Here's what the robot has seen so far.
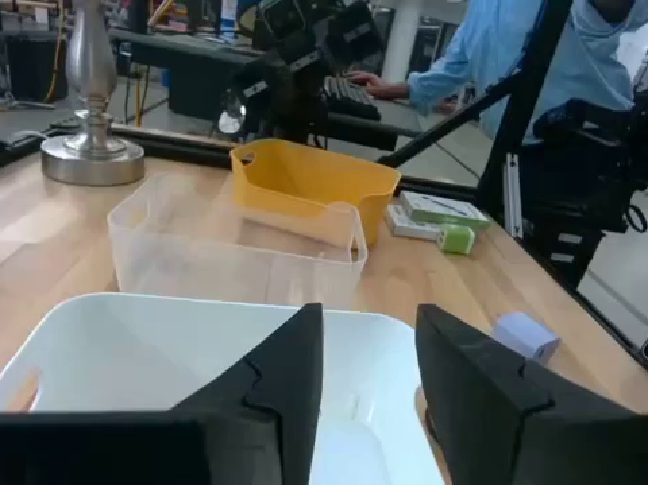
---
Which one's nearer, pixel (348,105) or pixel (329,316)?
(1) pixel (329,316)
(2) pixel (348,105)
(1)
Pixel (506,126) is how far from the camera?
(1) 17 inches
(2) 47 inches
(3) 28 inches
(3)
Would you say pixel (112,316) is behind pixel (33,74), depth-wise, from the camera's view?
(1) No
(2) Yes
(1)
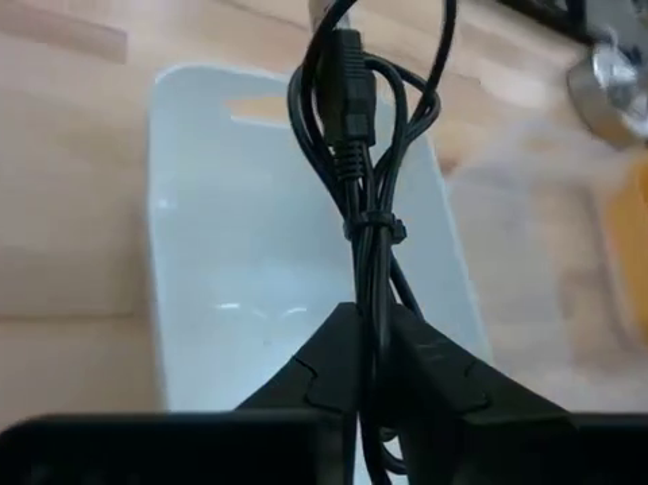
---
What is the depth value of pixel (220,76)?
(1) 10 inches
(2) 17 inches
(1)
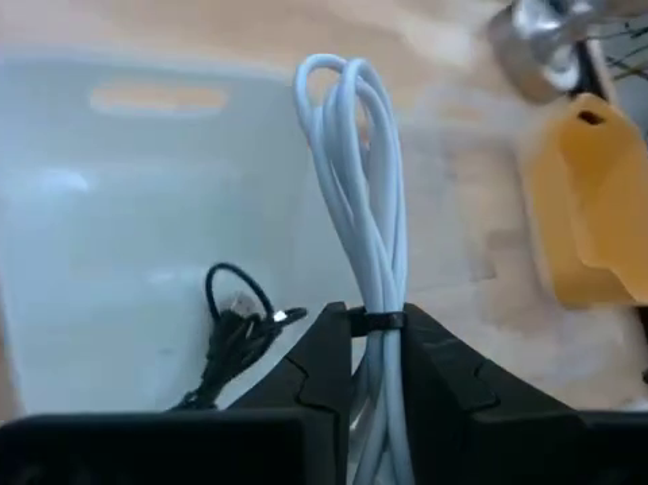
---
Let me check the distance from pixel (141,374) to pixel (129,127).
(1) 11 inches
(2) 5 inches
(2)
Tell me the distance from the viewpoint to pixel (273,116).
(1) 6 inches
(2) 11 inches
(2)
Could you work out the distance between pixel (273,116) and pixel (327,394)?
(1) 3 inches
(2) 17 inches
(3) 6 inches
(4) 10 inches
(4)
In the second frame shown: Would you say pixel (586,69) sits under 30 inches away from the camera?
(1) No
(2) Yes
(2)
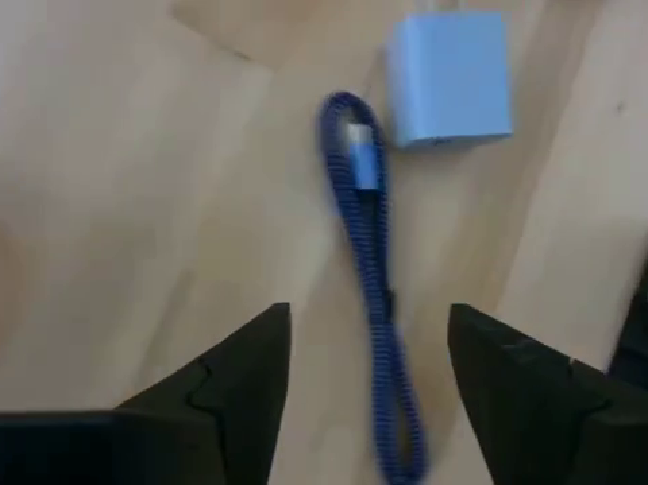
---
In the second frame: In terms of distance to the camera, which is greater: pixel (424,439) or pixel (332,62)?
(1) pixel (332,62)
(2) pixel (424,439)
(1)
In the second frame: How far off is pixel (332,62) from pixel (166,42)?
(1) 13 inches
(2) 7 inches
(2)
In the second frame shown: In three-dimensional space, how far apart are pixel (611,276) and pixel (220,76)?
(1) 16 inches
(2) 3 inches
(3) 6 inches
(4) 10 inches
(1)
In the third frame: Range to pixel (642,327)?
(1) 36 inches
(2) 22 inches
(2)
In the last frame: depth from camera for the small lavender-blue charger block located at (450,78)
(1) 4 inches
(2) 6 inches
(2)
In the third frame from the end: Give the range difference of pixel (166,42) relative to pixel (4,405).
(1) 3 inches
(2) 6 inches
(1)
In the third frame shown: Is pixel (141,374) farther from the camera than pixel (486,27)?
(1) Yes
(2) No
(2)
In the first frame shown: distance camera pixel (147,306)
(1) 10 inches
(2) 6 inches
(1)
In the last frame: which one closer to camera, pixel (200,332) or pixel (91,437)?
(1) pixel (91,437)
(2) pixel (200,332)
(1)
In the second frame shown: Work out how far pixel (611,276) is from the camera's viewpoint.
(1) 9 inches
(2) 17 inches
(2)
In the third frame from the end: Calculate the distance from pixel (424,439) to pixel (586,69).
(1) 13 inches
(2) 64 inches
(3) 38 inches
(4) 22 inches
(4)
